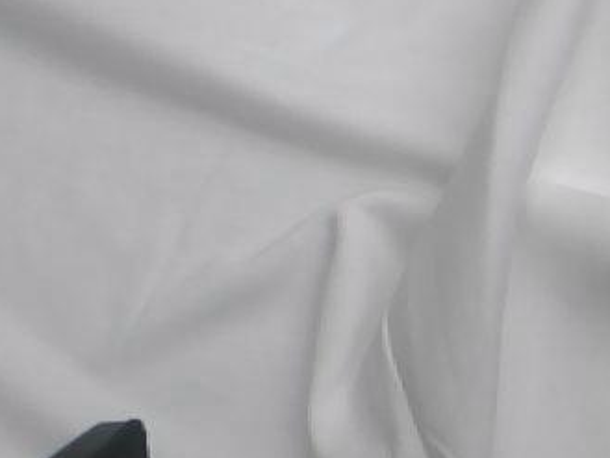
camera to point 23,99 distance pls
Measured from the camera, point 23,99 is 0.324 m away.
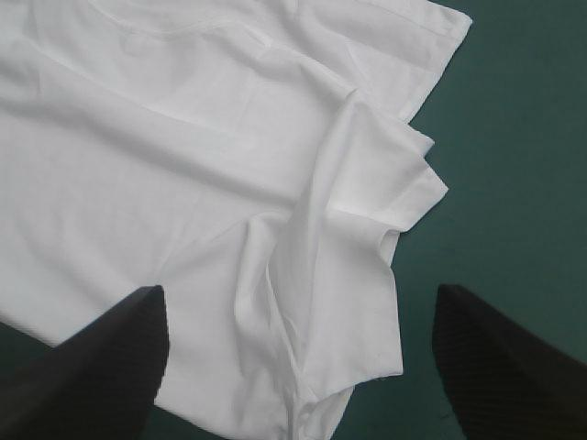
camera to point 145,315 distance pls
Measured from the camera, point 145,315 is 0.106 m away.
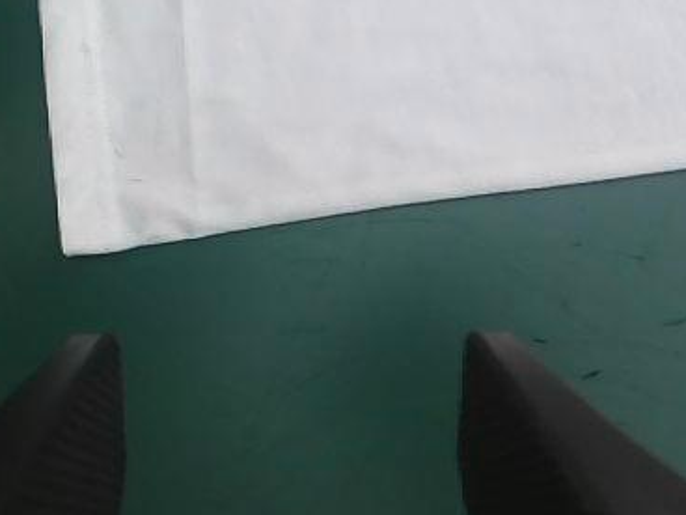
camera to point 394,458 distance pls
Measured from the camera, point 394,458 is 0.322 m away.
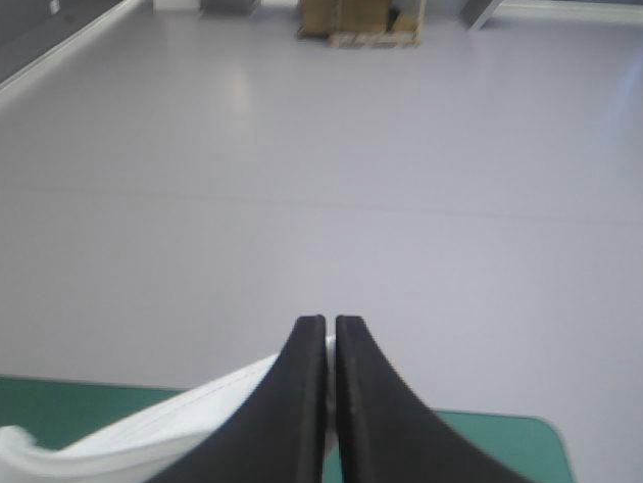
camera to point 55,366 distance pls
Measured from the camera, point 55,366 is 0.711 m away.
